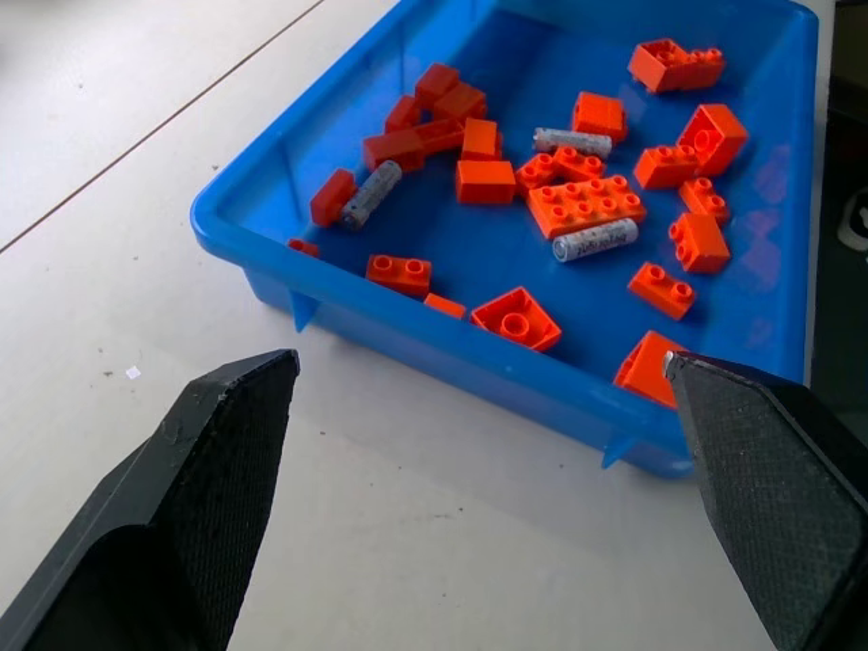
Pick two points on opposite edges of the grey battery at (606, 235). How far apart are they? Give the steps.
Real size ≈ 4.6 cm
Edge pixels: (553, 252), (636, 227)
Size in the image = √((636 − 553)² + (252 − 227)²) = 87 px
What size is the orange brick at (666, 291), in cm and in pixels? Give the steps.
Real size ≈ 3.0 cm
Edge pixels: (636, 272), (689, 307)
Size in the image = √((689 − 636)² + (307 − 272)²) = 64 px
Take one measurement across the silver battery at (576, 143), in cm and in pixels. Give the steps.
Real size ≈ 4.6 cm
Edge pixels: (533, 139), (611, 147)
Size in the image = √((611 − 533)² + (147 − 139)²) = 78 px
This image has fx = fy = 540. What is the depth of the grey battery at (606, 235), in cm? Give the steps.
Depth = focal length × real size / size in the image = 540 × 4.6 / 87 = 28.6 cm
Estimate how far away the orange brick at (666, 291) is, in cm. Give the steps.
Depth = focal length × real size / size in the image = 540 × 3.0 / 64 = 25.3 cm
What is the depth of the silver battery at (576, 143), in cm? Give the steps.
Depth = focal length × real size / size in the image = 540 × 4.6 / 78 = 31.8 cm
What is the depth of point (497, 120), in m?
0.329
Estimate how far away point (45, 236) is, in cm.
24.6
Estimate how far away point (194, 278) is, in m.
0.248
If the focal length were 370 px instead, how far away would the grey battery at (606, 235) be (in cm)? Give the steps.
Depth = focal length × real size / size in the image = 370 × 4.6 / 87 = 19.6 cm
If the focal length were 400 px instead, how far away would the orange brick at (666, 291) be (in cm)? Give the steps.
Depth = focal length × real size / size in the image = 400 × 3.0 / 64 = 18.8 cm
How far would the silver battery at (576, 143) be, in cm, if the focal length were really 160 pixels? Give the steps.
Depth = focal length × real size / size in the image = 160 × 4.6 / 78 = 9.4 cm
